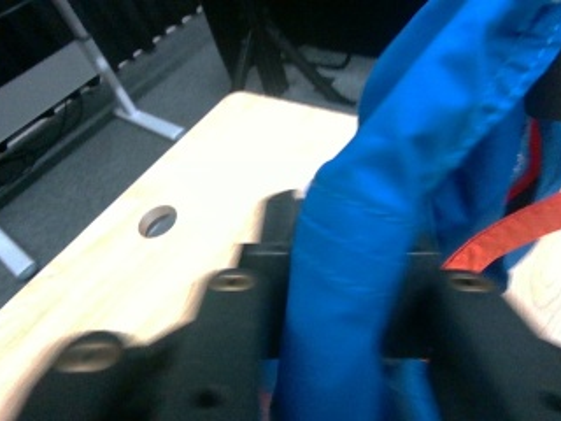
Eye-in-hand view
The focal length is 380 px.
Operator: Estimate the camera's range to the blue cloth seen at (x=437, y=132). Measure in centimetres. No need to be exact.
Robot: About 8 centimetres from the camera.
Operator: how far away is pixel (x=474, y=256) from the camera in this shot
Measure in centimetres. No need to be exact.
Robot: 10 centimetres from the camera.
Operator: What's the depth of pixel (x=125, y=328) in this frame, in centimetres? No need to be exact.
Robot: 38 centimetres, roughly.
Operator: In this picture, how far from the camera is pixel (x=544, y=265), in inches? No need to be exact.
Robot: About 12 inches from the camera.
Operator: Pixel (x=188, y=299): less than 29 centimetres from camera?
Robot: no
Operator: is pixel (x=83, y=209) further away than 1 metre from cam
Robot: yes
